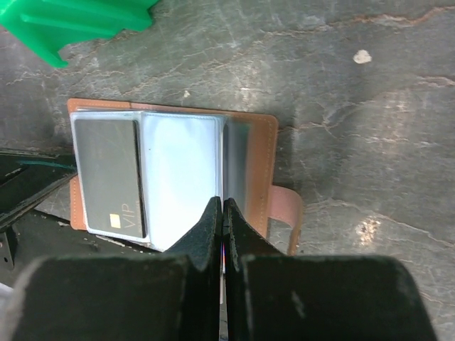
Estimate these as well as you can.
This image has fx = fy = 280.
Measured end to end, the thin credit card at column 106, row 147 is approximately 0.088 m.
